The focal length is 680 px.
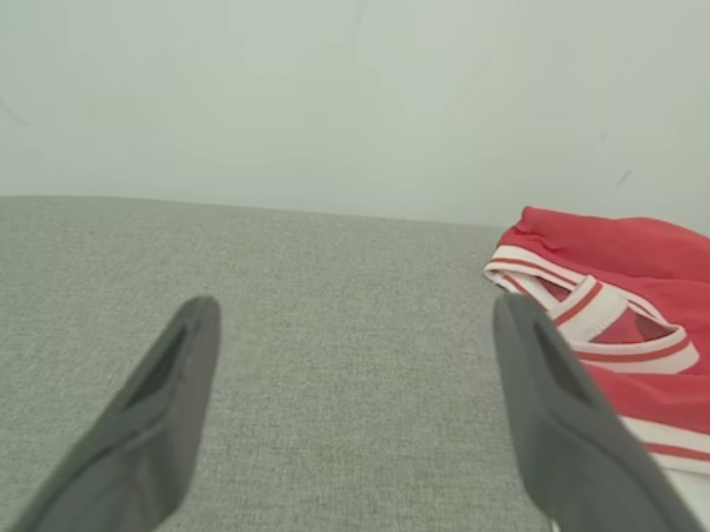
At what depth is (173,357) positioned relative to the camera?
0.308 ft

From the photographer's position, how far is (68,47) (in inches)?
23.35

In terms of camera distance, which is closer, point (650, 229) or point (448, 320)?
point (448, 320)

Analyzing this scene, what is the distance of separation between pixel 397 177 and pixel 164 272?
1.044ft

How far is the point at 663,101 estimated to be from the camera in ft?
2.038

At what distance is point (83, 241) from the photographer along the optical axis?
41.7 cm

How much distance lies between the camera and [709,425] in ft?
0.849

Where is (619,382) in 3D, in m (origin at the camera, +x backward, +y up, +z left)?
(-0.276, -0.048, -0.110)

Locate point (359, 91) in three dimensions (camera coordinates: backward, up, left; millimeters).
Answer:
(-613, 158, -4)

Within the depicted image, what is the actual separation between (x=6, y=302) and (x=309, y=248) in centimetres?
17.5

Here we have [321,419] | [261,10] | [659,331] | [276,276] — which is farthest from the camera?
[261,10]

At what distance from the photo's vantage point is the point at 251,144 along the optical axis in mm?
631

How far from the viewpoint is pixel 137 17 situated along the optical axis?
0.584 metres

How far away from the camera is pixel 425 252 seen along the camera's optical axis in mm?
426

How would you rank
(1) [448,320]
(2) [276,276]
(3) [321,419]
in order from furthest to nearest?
(2) [276,276]
(1) [448,320]
(3) [321,419]

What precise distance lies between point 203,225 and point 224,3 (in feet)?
0.784

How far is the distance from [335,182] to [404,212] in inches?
2.92

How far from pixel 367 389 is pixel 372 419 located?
2.0 cm

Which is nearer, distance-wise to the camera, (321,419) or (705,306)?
(321,419)

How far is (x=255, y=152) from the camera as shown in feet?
2.079

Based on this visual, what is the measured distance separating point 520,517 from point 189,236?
0.275 meters

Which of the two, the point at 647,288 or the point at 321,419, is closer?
the point at 321,419

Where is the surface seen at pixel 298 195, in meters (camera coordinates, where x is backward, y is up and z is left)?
(-0.652, 0.069, 0.054)
